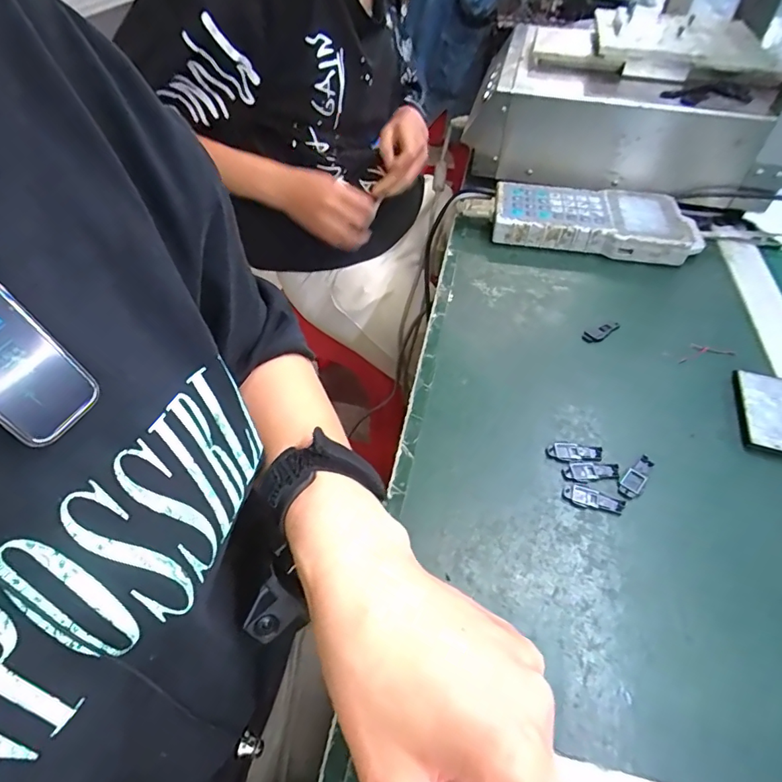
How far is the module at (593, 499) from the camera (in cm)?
33.5
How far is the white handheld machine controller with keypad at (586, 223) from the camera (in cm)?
55.0
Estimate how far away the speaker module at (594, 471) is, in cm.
34.9
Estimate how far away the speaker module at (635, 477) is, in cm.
34.6
